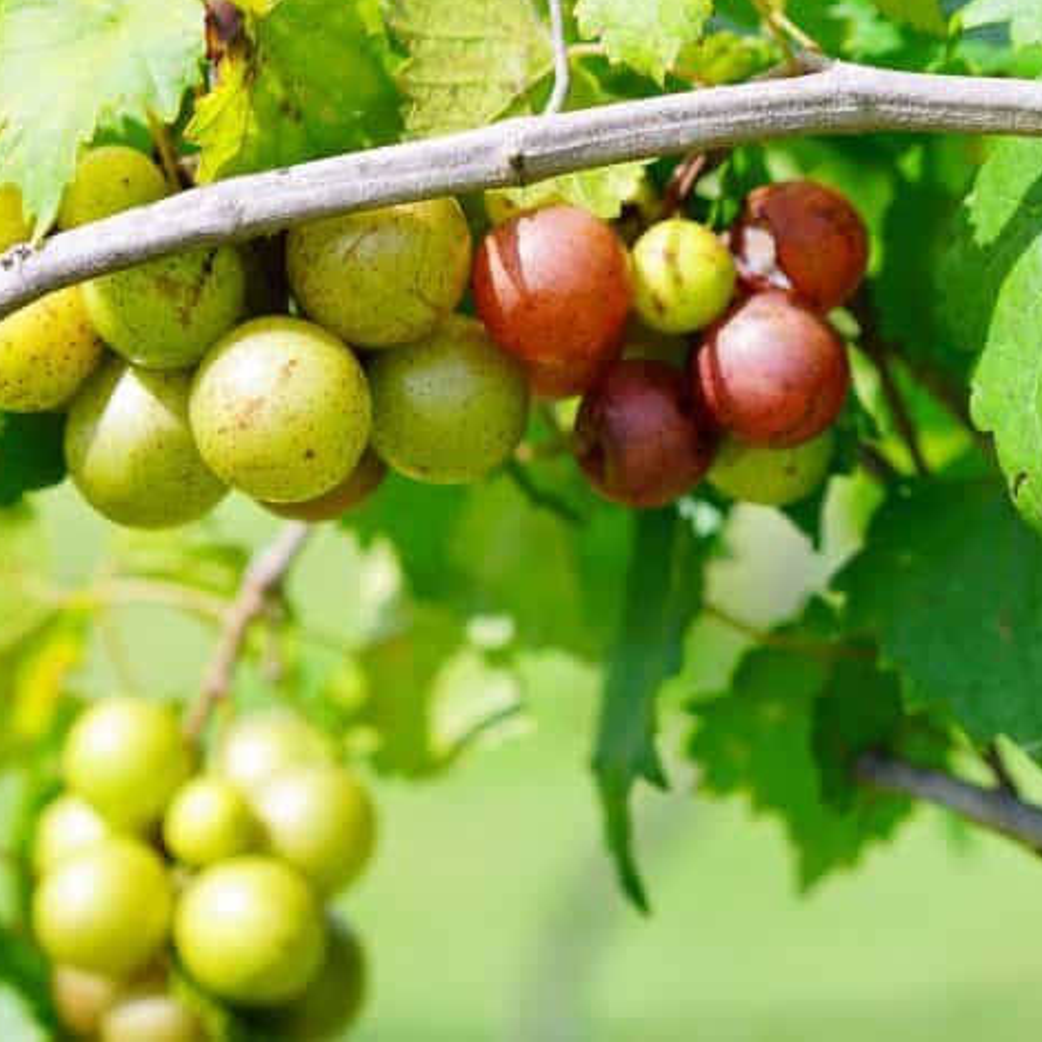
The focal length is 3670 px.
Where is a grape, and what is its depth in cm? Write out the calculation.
Position in the image: (554, 294)
Endpoints: (536, 209), (576, 392)
Size in pixels = √((576 − 536)² + (392 − 209)²) = 187 px
Physical size ≈ 2.5 cm
Distance from the camera = focal length × physical size ÷ size in pixels = 3670 × 2.5 ÷ 187 = 49.1 cm
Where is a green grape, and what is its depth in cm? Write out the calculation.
Position in the image: (381, 272)
Endpoints: (292, 287), (467, 254)
Size in pixels = √((467 − 292)² + (287 − 254)²) = 178 px
Physical size ≈ 2.4 cm
Distance from the camera = focal length × physical size ÷ size in pixels = 3670 × 2.4 ÷ 178 = 49.5 cm
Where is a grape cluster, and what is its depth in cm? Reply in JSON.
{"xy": [387, 334], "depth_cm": 49.0}
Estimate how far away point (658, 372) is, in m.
0.510
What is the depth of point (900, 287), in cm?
55.5
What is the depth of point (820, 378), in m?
0.498
